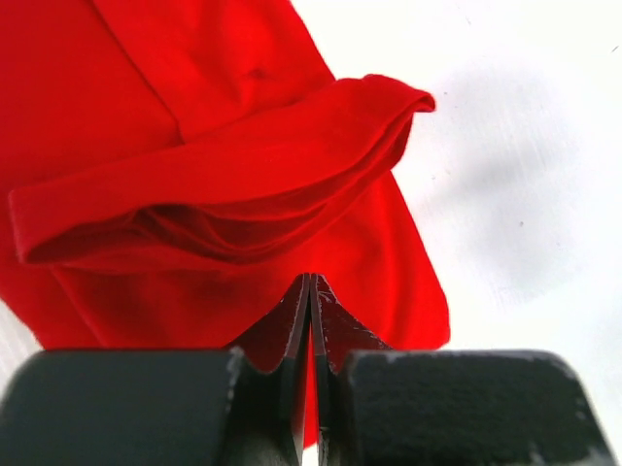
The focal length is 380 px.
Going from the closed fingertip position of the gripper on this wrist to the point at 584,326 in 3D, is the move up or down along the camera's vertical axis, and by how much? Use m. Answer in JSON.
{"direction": "down", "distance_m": 0.041}

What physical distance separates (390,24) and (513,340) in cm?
21.0

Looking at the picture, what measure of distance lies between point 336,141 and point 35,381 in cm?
12.4

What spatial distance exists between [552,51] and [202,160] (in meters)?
0.26

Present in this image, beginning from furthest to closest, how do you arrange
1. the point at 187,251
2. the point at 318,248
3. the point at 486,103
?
1. the point at 486,103
2. the point at 318,248
3. the point at 187,251

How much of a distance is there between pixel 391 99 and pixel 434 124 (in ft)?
0.32

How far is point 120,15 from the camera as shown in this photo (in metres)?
0.16

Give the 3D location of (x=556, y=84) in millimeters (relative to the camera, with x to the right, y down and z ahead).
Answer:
(176, -110, 252)

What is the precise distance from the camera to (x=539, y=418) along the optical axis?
0.03 metres

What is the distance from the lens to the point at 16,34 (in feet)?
0.50

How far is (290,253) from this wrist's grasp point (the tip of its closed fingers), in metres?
0.03

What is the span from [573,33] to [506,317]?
20.7 cm

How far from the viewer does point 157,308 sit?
15.7cm

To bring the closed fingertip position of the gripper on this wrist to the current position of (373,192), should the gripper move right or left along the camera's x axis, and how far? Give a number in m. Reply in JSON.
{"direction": "right", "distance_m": 0.036}

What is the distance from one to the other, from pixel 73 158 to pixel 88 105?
0.079ft

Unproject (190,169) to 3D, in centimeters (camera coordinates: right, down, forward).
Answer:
(-3.6, -2.4, 12.1)

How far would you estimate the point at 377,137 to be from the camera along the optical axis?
0.14 meters

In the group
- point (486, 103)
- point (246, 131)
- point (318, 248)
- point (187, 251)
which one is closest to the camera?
point (187, 251)

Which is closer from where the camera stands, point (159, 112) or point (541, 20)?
point (159, 112)

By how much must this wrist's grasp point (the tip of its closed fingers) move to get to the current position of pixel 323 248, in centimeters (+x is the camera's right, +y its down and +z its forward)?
(1.1, -1.5, 3.0)

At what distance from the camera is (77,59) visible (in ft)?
0.52

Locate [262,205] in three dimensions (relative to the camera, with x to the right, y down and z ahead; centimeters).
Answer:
(-1.4, -1.3, 13.2)

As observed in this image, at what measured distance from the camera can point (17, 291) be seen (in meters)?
0.16

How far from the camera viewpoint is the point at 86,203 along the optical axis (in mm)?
106

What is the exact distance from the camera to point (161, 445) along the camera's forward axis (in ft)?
0.09

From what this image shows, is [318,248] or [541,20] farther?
[541,20]

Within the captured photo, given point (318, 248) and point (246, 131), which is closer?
point (246, 131)
